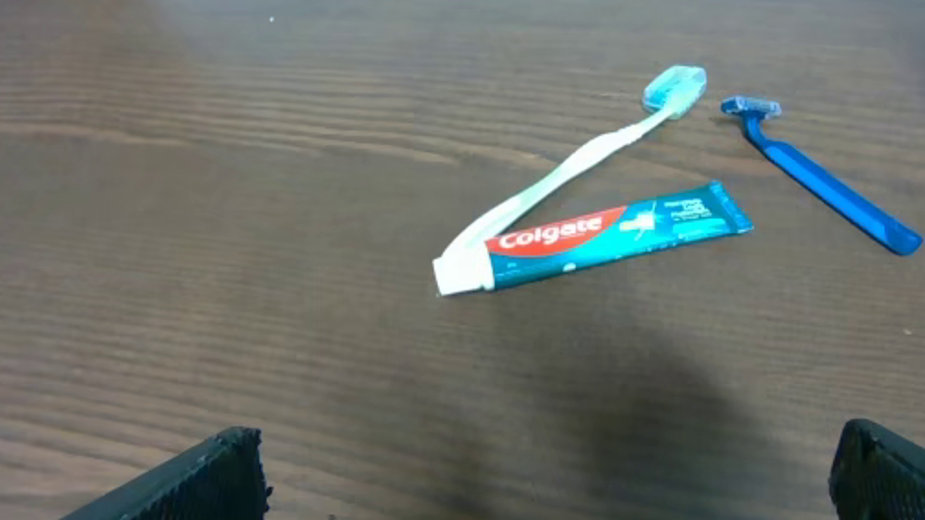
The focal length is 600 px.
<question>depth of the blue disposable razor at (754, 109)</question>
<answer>around 0.324 meters</answer>
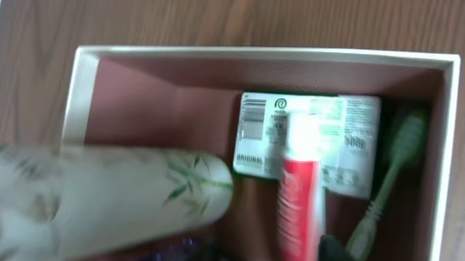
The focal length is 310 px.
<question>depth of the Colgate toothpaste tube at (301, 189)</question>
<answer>around 0.165 meters</answer>
